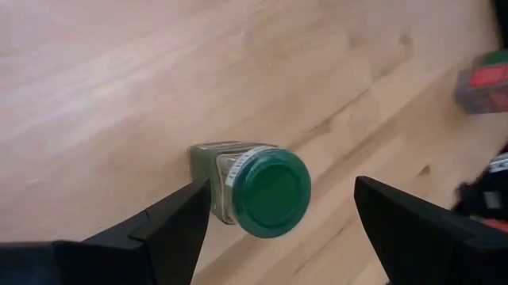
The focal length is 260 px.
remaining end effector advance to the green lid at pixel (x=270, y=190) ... 1 centimeter
